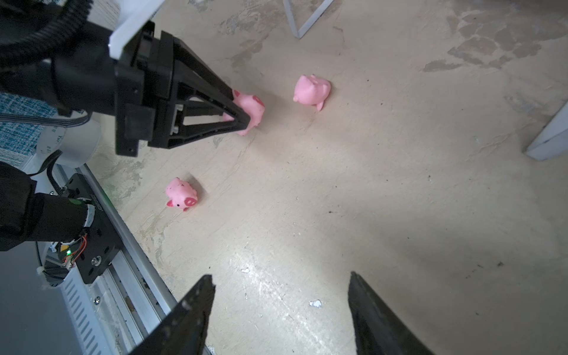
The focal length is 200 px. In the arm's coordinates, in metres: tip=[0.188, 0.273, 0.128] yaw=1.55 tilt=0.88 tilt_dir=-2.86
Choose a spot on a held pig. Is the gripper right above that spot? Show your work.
Held pig: pixel (253, 107)
Spot straight below the gripper: (318, 271)
Gap right in the picture ~ -0.046 m
Gap up in the picture ~ 0.148 m
Picture right, in the arm's axes = (cos(yaw), sin(yaw)) = (cos(1.55), sin(1.55)) = (0.021, 1.000)
Picture up, in the arm's axes = (-sin(yaw), cos(yaw)) = (-1.000, 0.021)
Move = gap right * picture right + gap up * picture up = -0.046 * (0.021, 1.000) + 0.148 * (-1.000, 0.021) = (-0.149, -0.043) m
Goal = tip + move = (0.188, 0.273) + (-0.149, -0.043) = (0.039, 0.230) m
Length of the move = sqrt((-0.149)**2 + (-0.043)**2) = 0.155 m
Lined up (within 0.02 m)? 0.155 >= 0.02, so no
